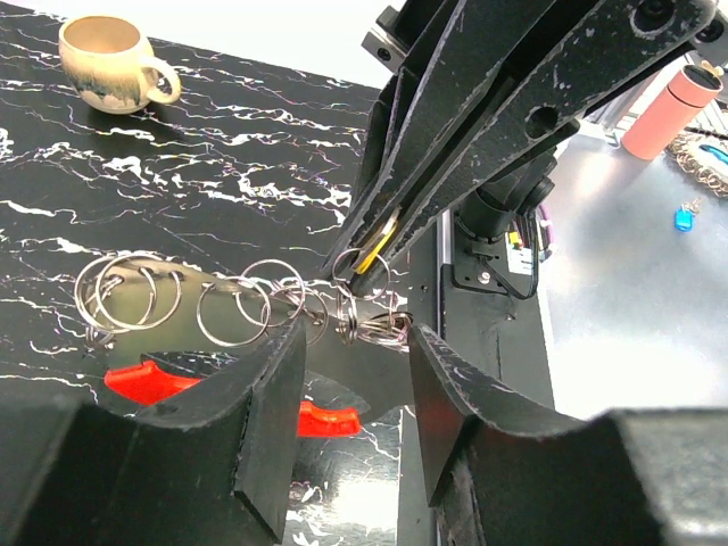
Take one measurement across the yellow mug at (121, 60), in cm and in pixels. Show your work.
Real size ≈ 10.3 cm
Edges: (80, 96), (146, 39)
Apparent size = √((146 − 80)² + (96 − 39)²) = 87 px
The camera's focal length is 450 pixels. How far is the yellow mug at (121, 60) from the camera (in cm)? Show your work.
Distance = focal length × real size ÷ apparent size = 450 × 10.3 ÷ 87 = 53.3 cm
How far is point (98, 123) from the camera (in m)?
0.547
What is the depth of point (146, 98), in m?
0.546
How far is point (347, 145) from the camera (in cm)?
61.5
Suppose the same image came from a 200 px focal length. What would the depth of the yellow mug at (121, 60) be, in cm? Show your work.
Distance = focal length × real size ÷ apparent size = 200 × 10.3 ÷ 87 = 23.7 cm
